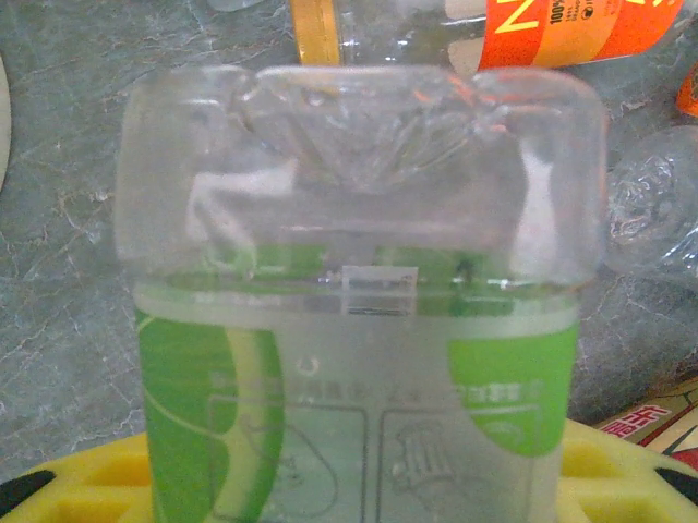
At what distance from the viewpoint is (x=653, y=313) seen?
0.695 ft

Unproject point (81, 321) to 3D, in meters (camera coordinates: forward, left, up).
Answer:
(0.197, 0.121, -0.028)

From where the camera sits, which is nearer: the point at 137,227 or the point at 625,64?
the point at 137,227

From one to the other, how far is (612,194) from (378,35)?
14.0 centimetres

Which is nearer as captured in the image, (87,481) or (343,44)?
(87,481)

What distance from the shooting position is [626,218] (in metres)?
0.208

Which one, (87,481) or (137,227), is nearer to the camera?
(87,481)

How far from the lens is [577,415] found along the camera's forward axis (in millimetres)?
207

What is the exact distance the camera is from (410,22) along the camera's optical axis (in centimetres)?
21.0

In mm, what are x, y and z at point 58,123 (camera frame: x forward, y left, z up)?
(200, 134, 65)

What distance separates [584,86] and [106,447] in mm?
245

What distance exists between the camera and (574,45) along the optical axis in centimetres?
17.5

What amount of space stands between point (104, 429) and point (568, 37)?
0.263m

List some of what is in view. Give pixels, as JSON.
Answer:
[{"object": "green label", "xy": [360, 328]}]

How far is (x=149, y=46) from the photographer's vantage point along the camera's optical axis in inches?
8.01

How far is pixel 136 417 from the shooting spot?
0.646 ft

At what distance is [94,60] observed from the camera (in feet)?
0.662

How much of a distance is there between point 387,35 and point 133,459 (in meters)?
0.208
